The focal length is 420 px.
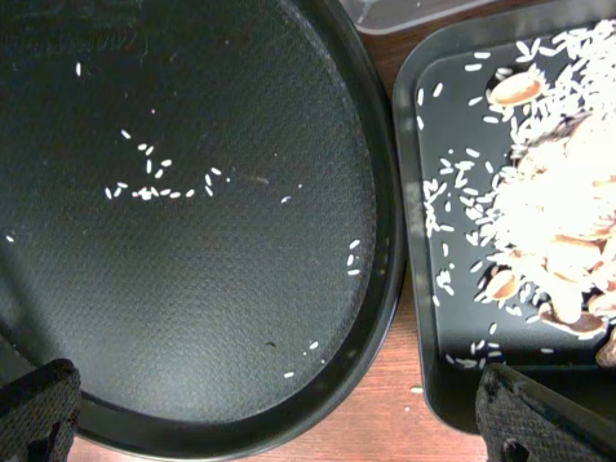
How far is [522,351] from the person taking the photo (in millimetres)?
234

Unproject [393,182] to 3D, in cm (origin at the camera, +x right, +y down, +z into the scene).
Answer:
(4.0, -2.3, 20.5)

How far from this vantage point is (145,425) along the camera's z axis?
309 millimetres

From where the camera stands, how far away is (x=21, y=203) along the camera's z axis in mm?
269

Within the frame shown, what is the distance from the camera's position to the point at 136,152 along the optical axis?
23.9 centimetres

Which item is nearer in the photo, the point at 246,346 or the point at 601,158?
the point at 601,158

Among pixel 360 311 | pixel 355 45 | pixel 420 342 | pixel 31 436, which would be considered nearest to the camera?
pixel 31 436

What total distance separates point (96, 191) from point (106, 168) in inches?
0.73

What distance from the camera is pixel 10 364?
1.029 feet

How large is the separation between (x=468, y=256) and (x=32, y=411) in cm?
20.0

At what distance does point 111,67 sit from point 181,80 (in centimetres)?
4.3

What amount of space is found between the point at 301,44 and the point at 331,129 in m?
0.043

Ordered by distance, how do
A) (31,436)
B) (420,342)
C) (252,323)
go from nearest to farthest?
(31,436) → (420,342) → (252,323)

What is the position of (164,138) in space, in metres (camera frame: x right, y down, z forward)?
(-0.082, -0.052, 0.232)

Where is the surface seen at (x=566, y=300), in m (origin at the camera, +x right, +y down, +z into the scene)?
(0.127, 0.034, 0.215)

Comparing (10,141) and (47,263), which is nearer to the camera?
(10,141)

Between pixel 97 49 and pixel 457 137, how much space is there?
197 millimetres

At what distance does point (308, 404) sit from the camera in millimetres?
259

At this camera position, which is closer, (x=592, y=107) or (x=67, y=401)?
(x=67, y=401)

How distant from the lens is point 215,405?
0.958 feet

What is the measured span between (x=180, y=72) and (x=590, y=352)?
10.22 inches

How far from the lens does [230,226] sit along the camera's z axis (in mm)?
242

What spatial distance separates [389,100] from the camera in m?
0.196
